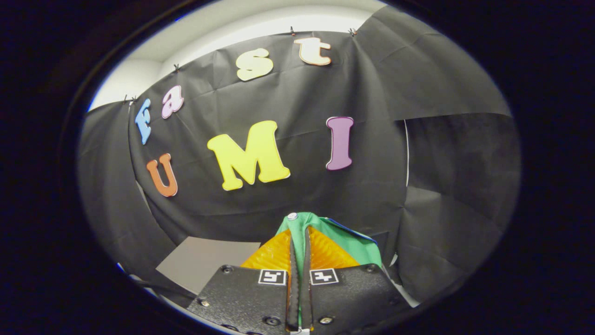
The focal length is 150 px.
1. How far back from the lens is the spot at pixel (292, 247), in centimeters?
10.5 cm, roughly.
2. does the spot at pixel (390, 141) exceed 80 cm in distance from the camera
no
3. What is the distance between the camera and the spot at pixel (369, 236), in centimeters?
About 84.2 cm from the camera.
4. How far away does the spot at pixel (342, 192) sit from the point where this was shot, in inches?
The depth is 31.2 in.
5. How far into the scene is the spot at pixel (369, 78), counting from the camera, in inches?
Approximately 21.8 in.
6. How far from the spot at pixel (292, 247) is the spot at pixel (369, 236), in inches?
It's about 38.6 in.
